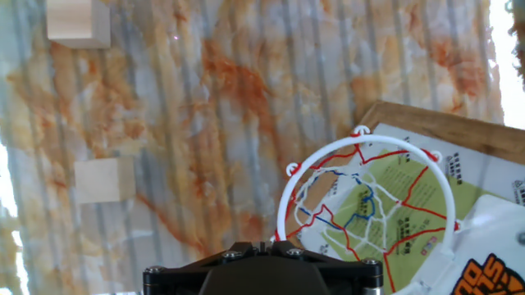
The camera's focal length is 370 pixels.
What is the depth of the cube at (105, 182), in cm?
50.2
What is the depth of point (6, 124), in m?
0.56
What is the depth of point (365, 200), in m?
0.45
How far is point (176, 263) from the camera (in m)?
0.57
